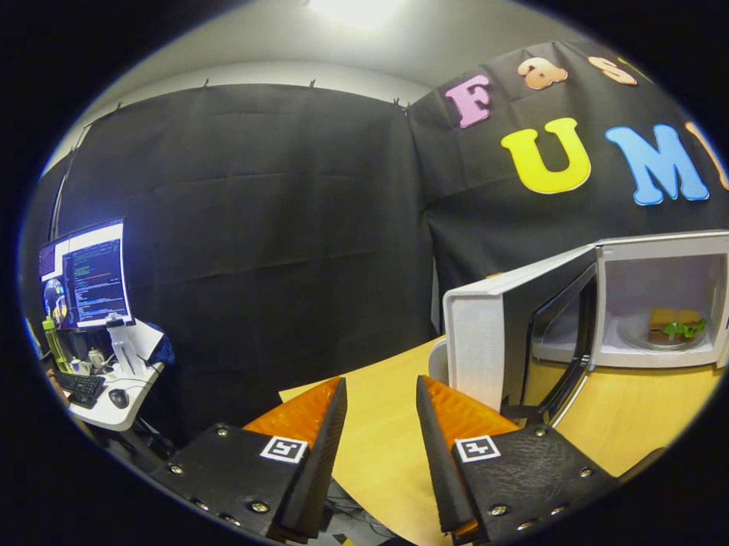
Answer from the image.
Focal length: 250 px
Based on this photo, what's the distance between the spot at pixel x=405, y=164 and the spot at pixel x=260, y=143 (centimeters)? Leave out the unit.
67.8

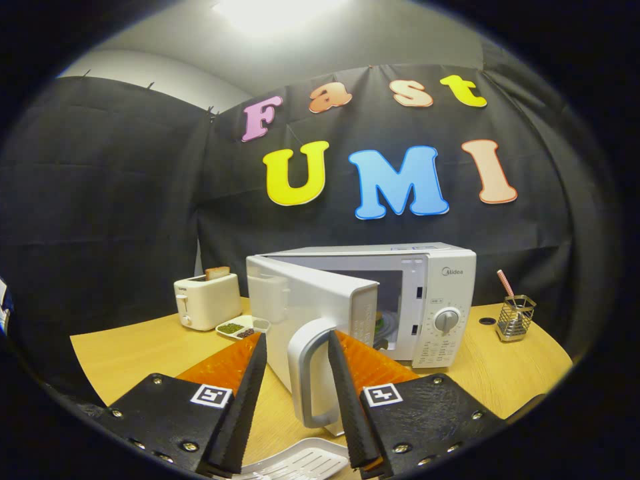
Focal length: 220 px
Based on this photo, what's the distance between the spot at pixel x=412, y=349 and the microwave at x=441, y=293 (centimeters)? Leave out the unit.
12.3

